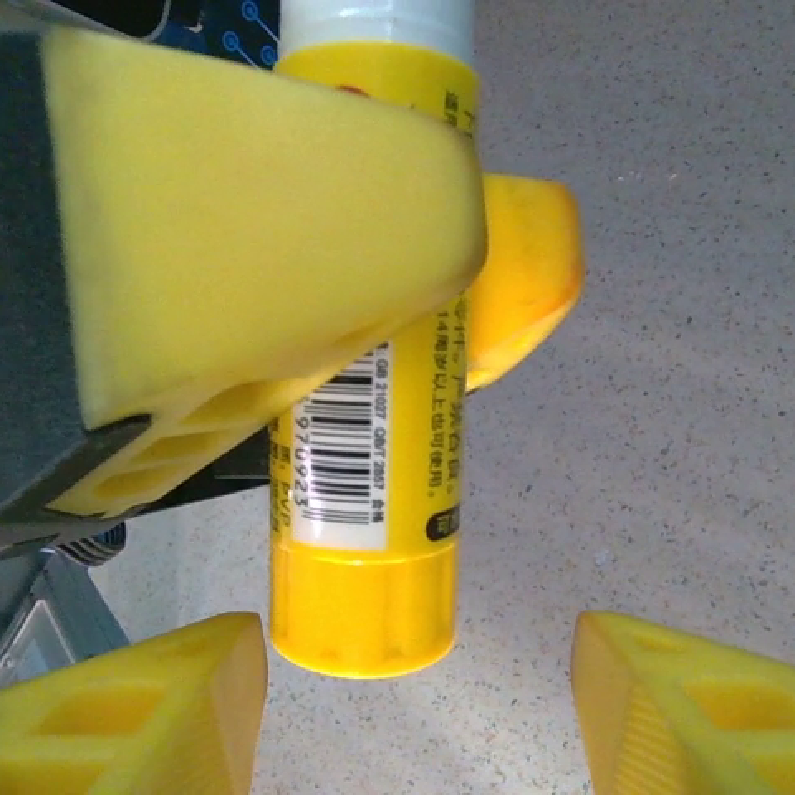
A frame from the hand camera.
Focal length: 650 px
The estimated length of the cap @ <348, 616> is 23 millimeters.
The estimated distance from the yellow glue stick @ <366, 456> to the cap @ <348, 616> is 19 millimeters.
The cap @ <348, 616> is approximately 14 millimeters in width.
